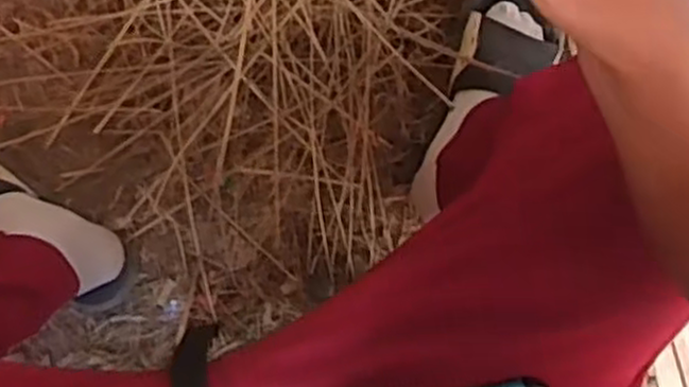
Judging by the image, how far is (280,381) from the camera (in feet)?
1.71

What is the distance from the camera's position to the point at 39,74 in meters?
0.87

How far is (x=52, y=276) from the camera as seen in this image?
0.75 metres

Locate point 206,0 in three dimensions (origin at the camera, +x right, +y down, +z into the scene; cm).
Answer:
(-13.6, -19.1, 81.2)

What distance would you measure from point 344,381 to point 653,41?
0.32m

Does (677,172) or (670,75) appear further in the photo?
(677,172)

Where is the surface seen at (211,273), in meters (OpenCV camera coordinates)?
(-0.144, 0.086, 0.883)

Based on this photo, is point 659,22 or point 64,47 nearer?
point 659,22

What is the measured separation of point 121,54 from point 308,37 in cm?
19.3

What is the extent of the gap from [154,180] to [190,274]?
0.11m

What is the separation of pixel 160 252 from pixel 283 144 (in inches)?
7.09

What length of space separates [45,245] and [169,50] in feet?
0.74

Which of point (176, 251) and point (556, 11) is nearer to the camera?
point (556, 11)

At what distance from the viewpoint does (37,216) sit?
0.80 meters

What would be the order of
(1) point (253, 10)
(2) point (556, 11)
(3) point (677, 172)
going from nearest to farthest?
(2) point (556, 11) < (3) point (677, 172) < (1) point (253, 10)

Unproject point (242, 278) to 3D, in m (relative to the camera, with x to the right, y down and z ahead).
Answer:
(-0.112, 0.093, 0.891)

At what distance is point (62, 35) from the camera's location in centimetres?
83.8

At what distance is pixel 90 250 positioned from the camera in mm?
817

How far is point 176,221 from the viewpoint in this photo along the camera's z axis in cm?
87.9

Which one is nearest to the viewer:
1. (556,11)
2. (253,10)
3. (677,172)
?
(556,11)

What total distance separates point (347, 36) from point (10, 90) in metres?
0.36

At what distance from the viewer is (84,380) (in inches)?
20.96

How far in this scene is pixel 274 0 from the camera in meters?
0.80
